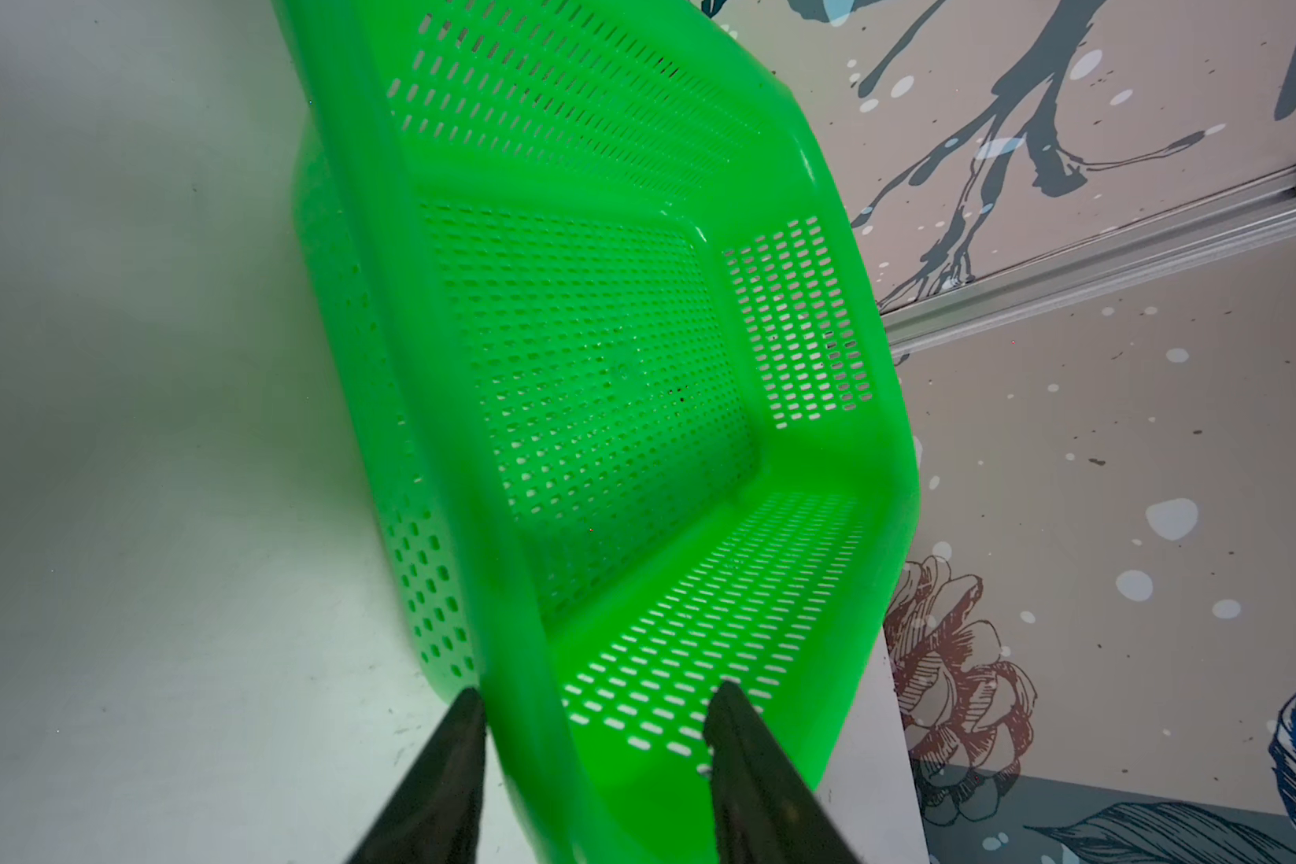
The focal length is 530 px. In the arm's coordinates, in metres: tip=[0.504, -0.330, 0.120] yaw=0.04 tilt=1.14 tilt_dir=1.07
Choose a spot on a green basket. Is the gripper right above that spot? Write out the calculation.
Green basket: pixel (342, 149)
Where the gripper would land: (561, 709)
Gap right in the picture ≈ -0.056 m
Gap up in the picture ≈ 0.089 m
Picture right, in the arm's axes = (cos(yaw), sin(yaw)) = (cos(0.04), sin(0.04)) = (0.999, 0.040)
Picture up, in the arm's axes = (-sin(yaw), cos(yaw)) = (-0.040, 0.999)
Move = gap right · picture right + gap up · picture up = -0.056 · (0.999, 0.040) + 0.089 · (-0.040, 0.999) = (-0.060, 0.087) m
Goal = tip + move = (0.504, -0.330) + (-0.060, 0.087) = (0.444, -0.243) m
Length of the move = √((-0.060)² + 0.087²) = 0.106 m
Lined up (within 0.02 m)? 0.106 ≥ 0.02, so no
